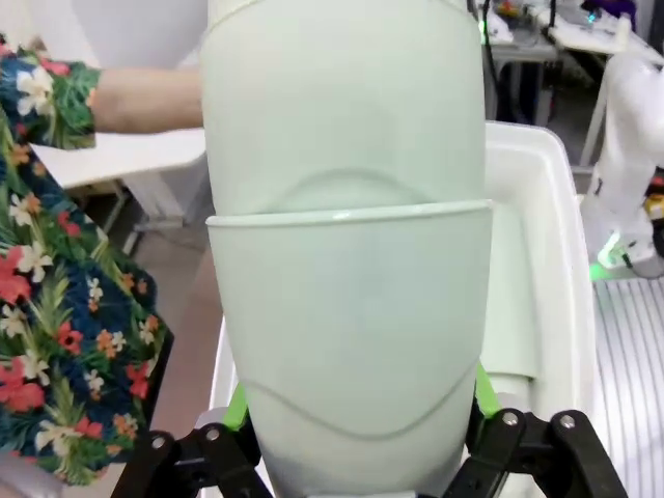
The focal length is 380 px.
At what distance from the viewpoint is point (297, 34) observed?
2.55 inches

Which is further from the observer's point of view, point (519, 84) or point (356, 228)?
point (519, 84)

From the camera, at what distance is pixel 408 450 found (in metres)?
0.09

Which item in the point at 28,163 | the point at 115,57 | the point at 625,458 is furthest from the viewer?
the point at 115,57

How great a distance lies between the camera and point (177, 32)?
1.80 meters

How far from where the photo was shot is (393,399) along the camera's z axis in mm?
82

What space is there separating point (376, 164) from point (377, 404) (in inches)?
2.07

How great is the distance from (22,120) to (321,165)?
0.47 meters

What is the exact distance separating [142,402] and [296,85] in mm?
599

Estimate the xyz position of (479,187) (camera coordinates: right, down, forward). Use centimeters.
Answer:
(3.6, -1.7, 8.6)

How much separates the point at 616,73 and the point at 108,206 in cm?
273.3

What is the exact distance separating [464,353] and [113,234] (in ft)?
8.23

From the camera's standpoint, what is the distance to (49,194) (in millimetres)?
399

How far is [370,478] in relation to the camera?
86 millimetres

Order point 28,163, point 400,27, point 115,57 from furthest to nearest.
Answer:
point 115,57 → point 28,163 → point 400,27

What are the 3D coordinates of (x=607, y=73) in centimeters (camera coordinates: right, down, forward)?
(49.1, -32.7, 48.6)

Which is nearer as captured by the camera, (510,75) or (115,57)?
(115,57)

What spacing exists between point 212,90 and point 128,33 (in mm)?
1953

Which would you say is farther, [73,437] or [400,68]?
[73,437]

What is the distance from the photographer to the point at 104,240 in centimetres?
52.5

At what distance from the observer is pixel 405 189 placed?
73 millimetres

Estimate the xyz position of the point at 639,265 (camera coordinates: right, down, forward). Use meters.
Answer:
(0.658, 0.019, 0.618)

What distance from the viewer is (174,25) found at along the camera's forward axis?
1763 millimetres
